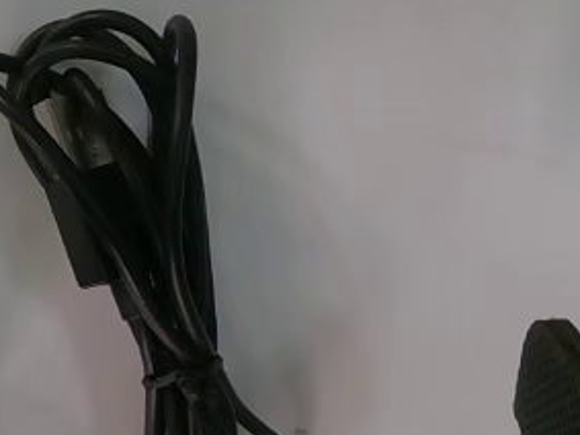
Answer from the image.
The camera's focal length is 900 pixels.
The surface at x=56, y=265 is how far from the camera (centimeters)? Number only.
16.0
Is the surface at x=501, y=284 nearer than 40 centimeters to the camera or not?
yes
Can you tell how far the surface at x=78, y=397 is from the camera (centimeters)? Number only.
16.2
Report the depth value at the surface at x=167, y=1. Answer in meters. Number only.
0.170
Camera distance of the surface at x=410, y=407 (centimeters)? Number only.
19.7
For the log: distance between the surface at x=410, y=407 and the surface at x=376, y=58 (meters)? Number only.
0.075
